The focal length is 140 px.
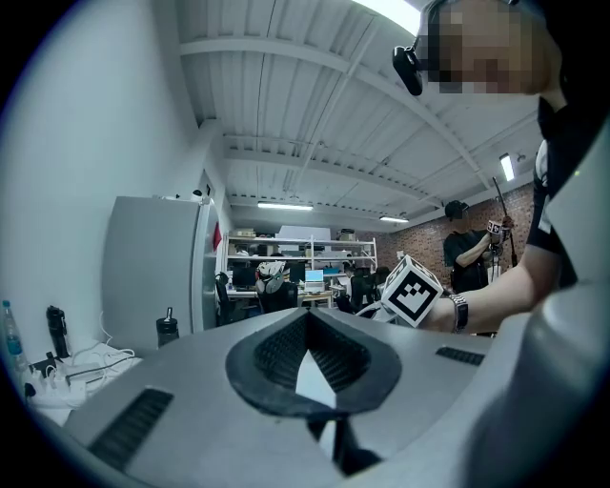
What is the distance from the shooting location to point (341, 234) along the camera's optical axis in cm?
392.2

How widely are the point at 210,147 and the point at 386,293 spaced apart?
190.4 cm

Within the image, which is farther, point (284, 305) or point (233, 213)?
point (233, 213)

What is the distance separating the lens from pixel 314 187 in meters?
3.069

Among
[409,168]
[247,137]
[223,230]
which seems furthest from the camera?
[223,230]

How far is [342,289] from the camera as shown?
9.742 feet

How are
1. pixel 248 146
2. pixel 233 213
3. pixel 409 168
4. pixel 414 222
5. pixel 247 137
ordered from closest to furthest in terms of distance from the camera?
pixel 247 137 < pixel 248 146 < pixel 409 168 < pixel 233 213 < pixel 414 222

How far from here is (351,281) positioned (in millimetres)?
2551

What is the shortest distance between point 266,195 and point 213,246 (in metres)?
2.846

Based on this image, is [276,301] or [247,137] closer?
[276,301]

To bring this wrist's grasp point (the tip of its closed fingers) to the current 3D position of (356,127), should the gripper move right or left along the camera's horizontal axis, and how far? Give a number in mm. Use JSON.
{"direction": "right", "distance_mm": 663}

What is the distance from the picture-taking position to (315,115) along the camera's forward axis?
1.428 meters

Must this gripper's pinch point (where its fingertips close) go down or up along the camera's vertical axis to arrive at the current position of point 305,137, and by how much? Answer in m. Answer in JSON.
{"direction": "up", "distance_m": 1.472}

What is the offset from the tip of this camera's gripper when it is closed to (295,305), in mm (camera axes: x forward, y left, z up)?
(1315, 109, -646)

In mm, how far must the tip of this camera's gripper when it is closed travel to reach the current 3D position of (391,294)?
126

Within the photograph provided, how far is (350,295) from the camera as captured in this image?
2657mm

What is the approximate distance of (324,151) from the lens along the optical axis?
6.649 ft

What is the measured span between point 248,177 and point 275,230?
1.972 meters

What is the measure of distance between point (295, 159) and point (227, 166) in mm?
1107

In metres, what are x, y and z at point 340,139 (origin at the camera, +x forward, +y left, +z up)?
(1.785, -0.500, 1.416)

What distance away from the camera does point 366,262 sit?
13.792 feet

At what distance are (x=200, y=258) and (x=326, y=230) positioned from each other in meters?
3.887

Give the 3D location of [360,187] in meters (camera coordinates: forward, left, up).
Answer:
(2.991, -1.226, 1.151)

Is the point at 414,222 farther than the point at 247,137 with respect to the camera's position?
Yes

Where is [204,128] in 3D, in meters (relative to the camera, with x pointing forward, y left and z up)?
(1.223, 1.180, 1.295)

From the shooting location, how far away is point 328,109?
1324 millimetres

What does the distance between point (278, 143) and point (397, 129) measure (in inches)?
66.26
